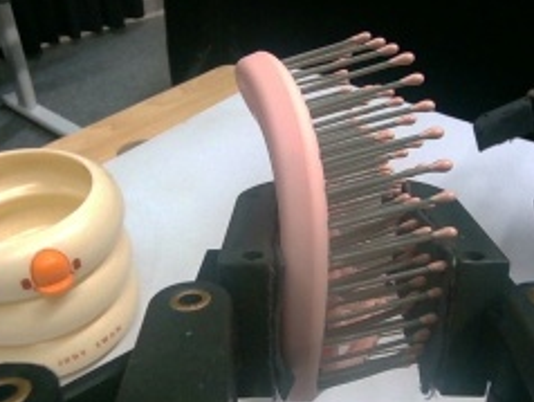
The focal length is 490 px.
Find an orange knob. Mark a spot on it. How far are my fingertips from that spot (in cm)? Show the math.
Where the fingertips would meet: pixel (337, 239), depth ≈ 11.4 cm
Orange knob: pixel (54, 270), depth ≈ 22.2 cm
Ahead = object depth - fingertip depth = 22.2 - 11.4 = 10.8 cm
Right of the fingertips ≈ -12.0 cm
Down from the fingertips ≈ 2.1 cm
Distance = sqrt(ahead^2 + right^2 + down^2) = sqrt(10.8^2 + (-12.0)^2 + 2.1^2) = 16.3 cm
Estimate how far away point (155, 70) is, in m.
2.14
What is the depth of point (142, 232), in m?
0.38
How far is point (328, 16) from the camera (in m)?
1.14
